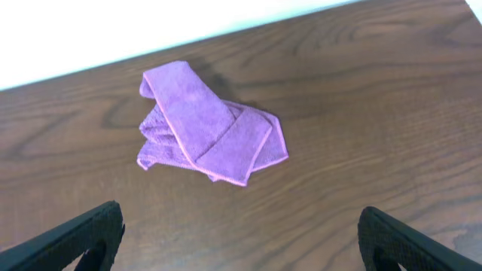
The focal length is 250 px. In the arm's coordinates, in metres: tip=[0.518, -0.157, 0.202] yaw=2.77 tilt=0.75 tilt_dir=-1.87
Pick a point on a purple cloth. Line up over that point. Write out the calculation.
Purple cloth: pixel (212, 135)
Where the gripper would land: (250, 217)
Error right in the picture ≈ -0.044 m
Error up in the picture ≈ 0.091 m
Picture right, in the arm's axes = (cos(yaw), sin(yaw)) = (cos(2.77), sin(2.77)) = (-0.932, 0.363)
Picture up, in the arm's axes = (-sin(yaw), cos(yaw)) = (-0.363, -0.932)
Move = error right × picture right + error up × picture up = -0.044 × (-0.932, 0.363) + 0.091 × (-0.363, -0.932) = (0.008, -0.101) m
New position = tip + move = (0.518, -0.157) + (0.008, -0.101) = (0.526, -0.258) m
Length of the move = √(0.008² + (-0.101)²) = 0.101 m
Lined up to begin with (within 0.02 m)? 0.101 ≥ 0.02, so no
